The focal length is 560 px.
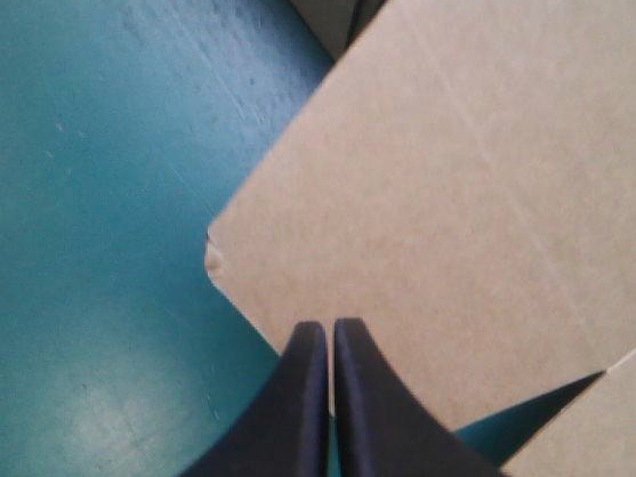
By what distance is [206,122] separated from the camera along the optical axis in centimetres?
26.2

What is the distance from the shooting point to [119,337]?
0.261 meters

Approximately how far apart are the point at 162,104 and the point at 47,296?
0.102 metres

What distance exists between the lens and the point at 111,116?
26.1 cm

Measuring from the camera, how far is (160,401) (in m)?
0.261

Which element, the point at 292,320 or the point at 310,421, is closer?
the point at 310,421

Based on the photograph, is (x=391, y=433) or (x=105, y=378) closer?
(x=391, y=433)

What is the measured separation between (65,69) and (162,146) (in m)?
0.057

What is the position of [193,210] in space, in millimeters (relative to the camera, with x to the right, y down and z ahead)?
(-58, -13, 262)

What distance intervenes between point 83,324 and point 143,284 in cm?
3.2

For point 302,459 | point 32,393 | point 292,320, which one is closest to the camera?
point 302,459

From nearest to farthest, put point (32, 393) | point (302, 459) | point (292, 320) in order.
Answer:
1. point (302, 459)
2. point (292, 320)
3. point (32, 393)

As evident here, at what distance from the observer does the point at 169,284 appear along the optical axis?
0.856 feet

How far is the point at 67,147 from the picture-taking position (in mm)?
260

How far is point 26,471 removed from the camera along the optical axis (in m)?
0.260

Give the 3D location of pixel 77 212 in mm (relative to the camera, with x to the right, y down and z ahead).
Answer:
(-110, -12, 260)

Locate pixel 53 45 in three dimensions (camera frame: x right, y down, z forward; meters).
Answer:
(-0.122, -0.090, 0.261)

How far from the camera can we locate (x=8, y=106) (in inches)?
10.23

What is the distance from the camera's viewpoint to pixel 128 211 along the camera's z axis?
26.1 centimetres

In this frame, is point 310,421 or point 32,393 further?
point 32,393

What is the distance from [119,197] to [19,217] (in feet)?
0.147

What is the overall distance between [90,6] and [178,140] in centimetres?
7.5
